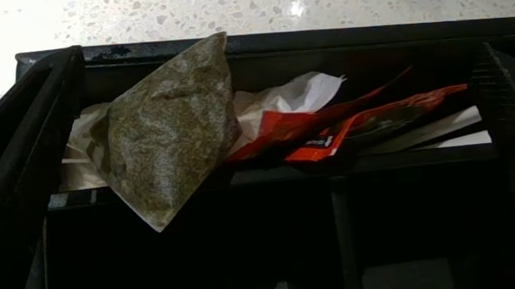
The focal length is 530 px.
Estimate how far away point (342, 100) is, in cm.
15.1
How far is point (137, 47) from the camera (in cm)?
14.6
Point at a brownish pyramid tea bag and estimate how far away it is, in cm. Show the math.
Location: (164, 134)
Endpoints: (115, 192), (226, 63)
Apparent size = sqrt((226 - 115)^2 + (192 - 63)^2) = 170 px
True size ≈ 4.2 cm
Depth = focal length * true size / apparent size = 530 * 4.2 / 170 = 13.1 cm
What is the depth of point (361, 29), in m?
0.157
